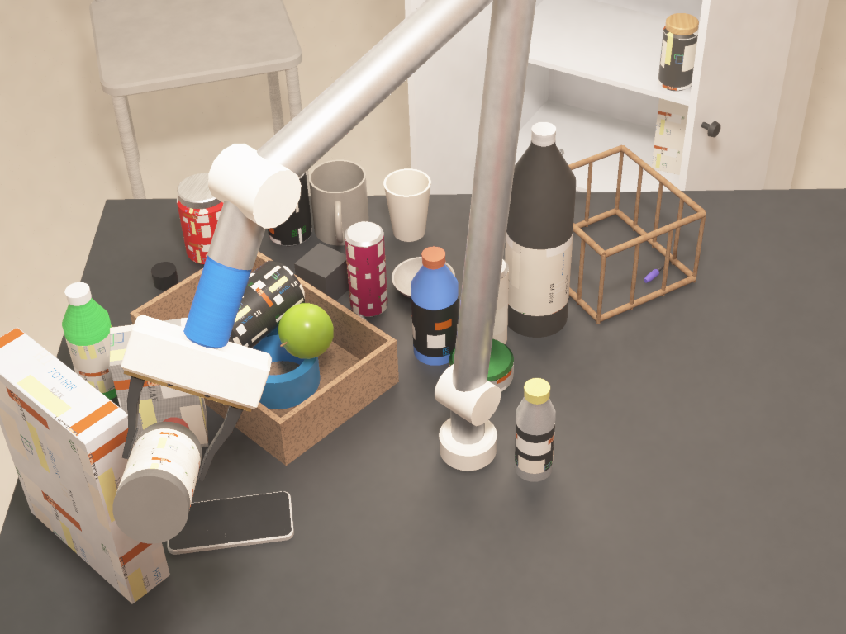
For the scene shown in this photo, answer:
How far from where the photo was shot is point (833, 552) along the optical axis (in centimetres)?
148.9

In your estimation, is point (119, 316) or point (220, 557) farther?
point (119, 316)

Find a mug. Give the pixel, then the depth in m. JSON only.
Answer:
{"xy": [337, 205], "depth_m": 1.864}

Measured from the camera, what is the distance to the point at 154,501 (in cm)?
110.3

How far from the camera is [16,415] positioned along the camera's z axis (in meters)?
1.40

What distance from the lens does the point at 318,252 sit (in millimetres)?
1831

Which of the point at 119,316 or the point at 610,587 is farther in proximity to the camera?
the point at 119,316

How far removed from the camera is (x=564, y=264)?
1701 mm

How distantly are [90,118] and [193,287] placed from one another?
188.9 centimetres

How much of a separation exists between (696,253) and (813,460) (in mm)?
357

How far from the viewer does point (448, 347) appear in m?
1.72

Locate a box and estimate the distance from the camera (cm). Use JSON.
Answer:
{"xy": [72, 461], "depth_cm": 134.1}

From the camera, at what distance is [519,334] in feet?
5.83

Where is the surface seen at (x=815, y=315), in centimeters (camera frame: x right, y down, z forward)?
(54.3, -0.2, 178.8)

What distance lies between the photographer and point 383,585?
147.1 centimetres

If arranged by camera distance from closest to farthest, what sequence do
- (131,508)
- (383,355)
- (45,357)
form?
(131,508)
(45,357)
(383,355)

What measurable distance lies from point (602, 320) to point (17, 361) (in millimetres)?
794

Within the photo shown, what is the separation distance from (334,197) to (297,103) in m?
1.09

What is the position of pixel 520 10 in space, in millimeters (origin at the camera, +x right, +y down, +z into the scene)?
(94, -295, 1243)
